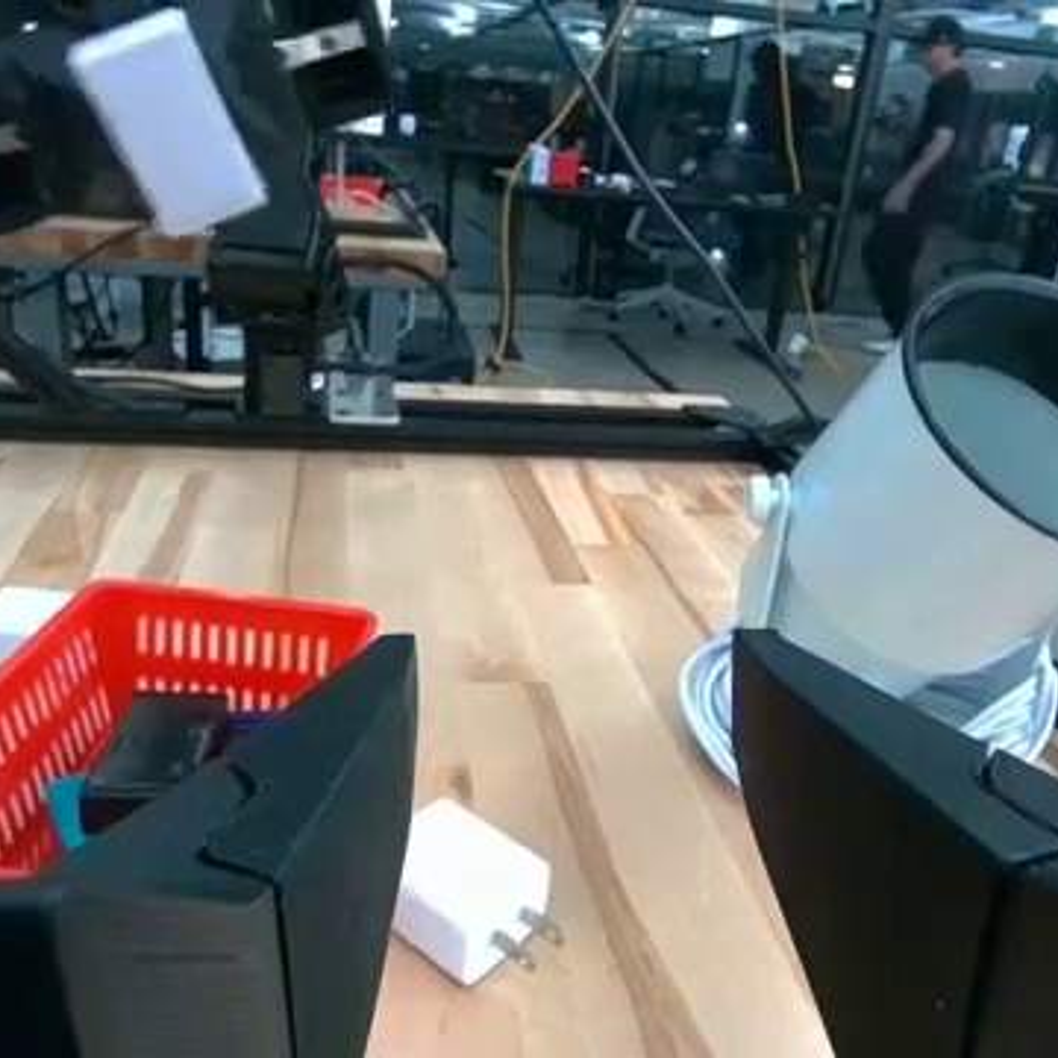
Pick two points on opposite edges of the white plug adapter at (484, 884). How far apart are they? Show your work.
Physical size ≈ 4.2 cm
Edge pixels: (433, 961), (513, 842)
Size in pixels = √((513 − 433)² + (961 − 842)²) = 143 px
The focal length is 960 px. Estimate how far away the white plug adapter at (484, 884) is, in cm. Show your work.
Distance from the camera = focal length × physical size ÷ size in pixels = 960 × 4.2 ÷ 143 = 28.2 cm
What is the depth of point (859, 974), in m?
0.077
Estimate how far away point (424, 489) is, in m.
0.642
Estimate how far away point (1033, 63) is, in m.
4.039
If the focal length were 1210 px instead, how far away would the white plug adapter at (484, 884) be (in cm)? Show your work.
Distance from the camera = focal length × physical size ÷ size in pixels = 1210 × 4.2 ÷ 143 = 35.5 cm
